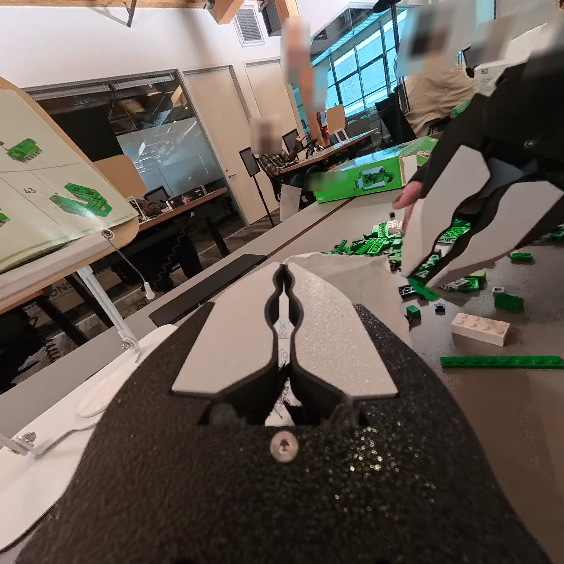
distance camera the spot at (176, 239)
1.60 metres.
Estimate depth: the spot at (226, 102).
3.94 metres.
What's the distance from my viewpoint to the spot at (549, 515)?
0.10 metres.
Where along the depth axis is the spot at (37, 496), counting from the camera?
0.20 metres.
What's the distance from my viewpoint to the spot at (170, 148)?
3.51 metres.
